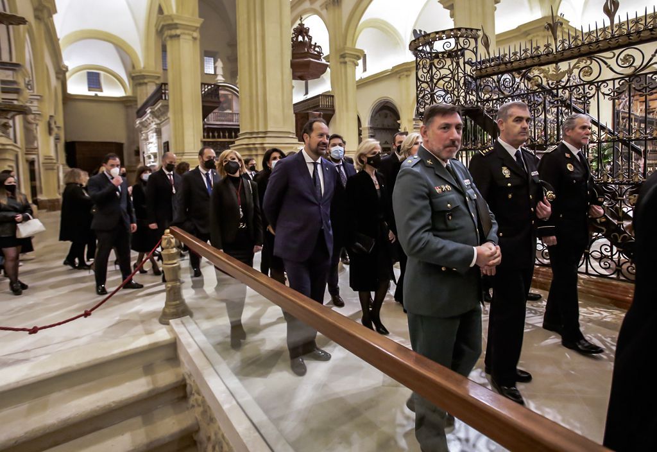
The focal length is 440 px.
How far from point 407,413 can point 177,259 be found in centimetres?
340

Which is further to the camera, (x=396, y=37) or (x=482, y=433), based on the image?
(x=396, y=37)

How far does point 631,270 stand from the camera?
4.61 m

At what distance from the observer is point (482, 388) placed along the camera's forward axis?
1.15 meters

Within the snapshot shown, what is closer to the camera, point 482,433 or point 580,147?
point 482,433

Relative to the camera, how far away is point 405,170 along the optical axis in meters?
2.03

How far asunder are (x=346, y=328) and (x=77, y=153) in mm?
29062

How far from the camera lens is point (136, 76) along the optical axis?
787 inches

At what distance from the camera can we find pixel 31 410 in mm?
3125

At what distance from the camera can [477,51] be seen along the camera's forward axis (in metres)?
6.69

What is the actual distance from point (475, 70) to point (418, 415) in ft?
15.8

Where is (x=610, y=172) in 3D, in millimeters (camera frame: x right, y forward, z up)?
(4275, 6660, 812)

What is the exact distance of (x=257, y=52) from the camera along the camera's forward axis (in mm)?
7172

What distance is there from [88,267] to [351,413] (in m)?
5.86

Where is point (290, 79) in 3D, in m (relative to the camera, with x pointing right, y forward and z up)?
(-0.65, 7.62, 2.53)

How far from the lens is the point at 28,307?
4.66 meters

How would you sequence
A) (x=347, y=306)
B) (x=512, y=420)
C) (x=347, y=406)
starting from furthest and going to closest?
(x=347, y=306) → (x=347, y=406) → (x=512, y=420)

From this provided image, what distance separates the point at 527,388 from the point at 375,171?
1959 mm

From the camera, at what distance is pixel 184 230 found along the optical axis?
200 inches

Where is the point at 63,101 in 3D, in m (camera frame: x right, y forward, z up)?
(-15.67, 25.95, 7.37)

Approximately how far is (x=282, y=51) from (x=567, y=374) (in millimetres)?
6318

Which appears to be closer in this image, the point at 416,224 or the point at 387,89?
the point at 416,224

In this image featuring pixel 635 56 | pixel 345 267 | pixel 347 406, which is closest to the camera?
pixel 347 406
